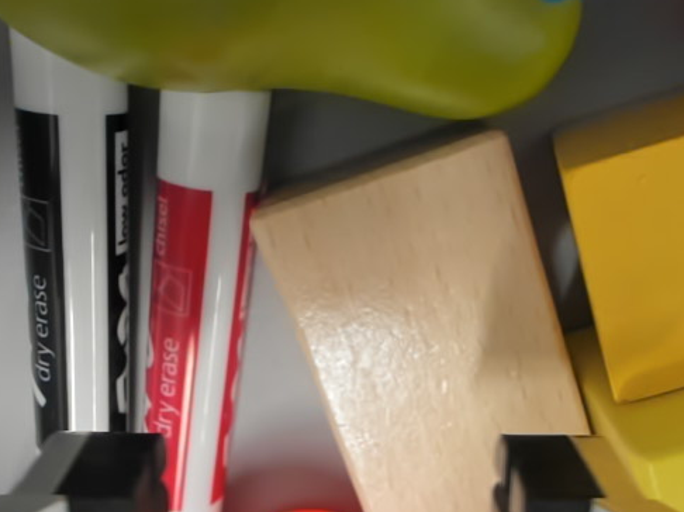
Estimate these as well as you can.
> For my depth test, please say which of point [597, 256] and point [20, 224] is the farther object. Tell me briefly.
Point [20, 224].
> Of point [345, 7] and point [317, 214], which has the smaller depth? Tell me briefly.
Point [345, 7], it seems.
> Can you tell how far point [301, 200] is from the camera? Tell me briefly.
Approximately 120mm.
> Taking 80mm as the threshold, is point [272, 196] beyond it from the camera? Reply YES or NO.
YES.
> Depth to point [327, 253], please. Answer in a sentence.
I'd say 121mm.
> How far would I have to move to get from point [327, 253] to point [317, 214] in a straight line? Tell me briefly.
Close to 7mm.
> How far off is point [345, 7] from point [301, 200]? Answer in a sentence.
The distance is about 39mm.
